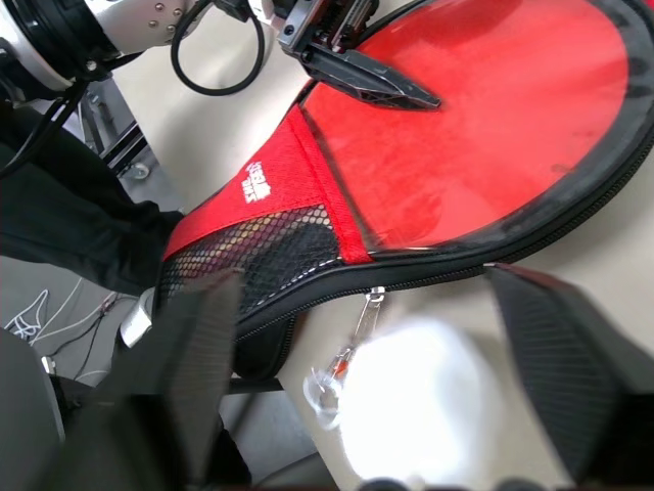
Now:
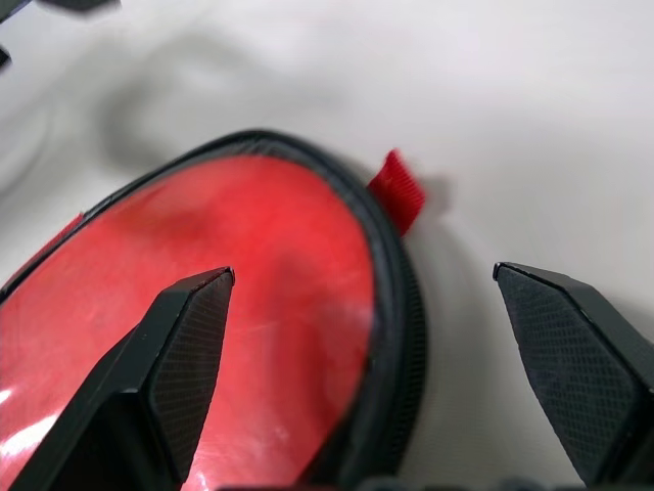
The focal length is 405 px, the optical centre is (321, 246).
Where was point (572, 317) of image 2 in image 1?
on the gripper
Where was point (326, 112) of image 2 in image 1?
out of view
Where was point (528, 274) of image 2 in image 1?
on the gripper
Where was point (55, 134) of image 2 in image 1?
out of view
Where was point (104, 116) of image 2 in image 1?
out of view
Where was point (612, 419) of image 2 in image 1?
on the gripper
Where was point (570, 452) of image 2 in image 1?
on the gripper
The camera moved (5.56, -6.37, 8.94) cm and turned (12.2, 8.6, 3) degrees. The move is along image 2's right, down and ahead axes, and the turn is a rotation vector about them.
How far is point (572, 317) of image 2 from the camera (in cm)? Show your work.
In image 1: it moves with the camera, so can't triangulate
Estimated depth ≈ 7.2 cm
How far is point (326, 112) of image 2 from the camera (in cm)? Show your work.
In image 1: out of view, so can't triangulate
Estimated depth ≈ 19.9 cm
